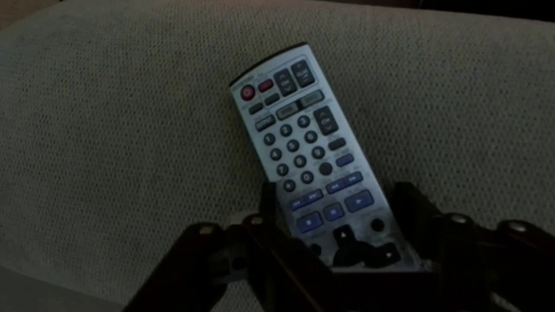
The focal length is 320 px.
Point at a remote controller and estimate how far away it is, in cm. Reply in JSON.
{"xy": [334, 205], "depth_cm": 15.5}
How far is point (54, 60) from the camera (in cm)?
22.1
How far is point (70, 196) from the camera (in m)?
0.21
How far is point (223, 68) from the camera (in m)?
0.20
